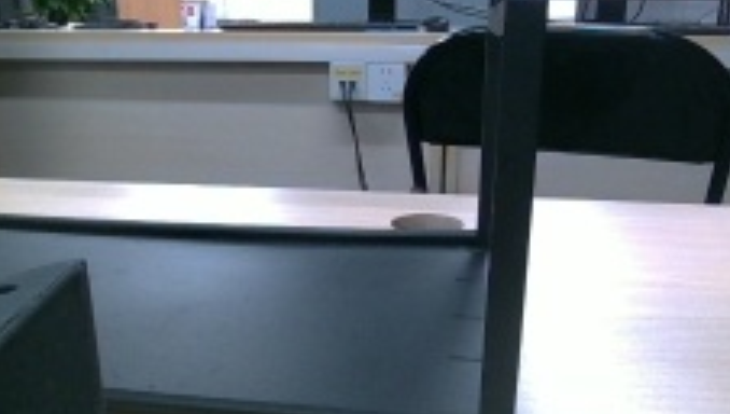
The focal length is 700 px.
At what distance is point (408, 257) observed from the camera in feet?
1.197

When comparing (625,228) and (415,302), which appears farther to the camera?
(625,228)

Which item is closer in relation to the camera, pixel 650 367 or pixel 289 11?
pixel 650 367

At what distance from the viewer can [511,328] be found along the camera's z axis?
0.178 meters

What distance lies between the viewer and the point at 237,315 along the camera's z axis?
0.295m

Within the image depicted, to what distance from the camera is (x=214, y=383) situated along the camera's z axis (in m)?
0.237

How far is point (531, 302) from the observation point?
36.1 cm

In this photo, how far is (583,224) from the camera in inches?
19.91

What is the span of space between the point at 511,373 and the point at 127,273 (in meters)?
0.224

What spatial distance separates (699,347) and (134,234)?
29.7cm

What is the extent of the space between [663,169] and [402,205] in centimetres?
117.5

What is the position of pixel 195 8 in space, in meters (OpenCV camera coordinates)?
(-0.431, -0.502, 1.807)

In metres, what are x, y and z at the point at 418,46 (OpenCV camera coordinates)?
(0.117, -0.352, 1.577)

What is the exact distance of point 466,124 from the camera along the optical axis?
3.307ft

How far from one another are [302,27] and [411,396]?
1.582m

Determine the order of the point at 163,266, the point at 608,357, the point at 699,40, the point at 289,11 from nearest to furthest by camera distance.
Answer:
the point at 608,357 < the point at 163,266 < the point at 699,40 < the point at 289,11

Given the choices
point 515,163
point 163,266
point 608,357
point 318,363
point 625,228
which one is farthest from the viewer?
point 625,228

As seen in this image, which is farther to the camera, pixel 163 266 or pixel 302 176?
pixel 302 176

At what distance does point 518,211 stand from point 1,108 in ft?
6.001

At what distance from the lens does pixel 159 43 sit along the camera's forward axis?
1639mm

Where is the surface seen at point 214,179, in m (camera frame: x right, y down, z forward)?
(-0.368, -0.065, 1.725)

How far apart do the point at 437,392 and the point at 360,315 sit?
70 mm

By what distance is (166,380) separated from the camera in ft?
0.789
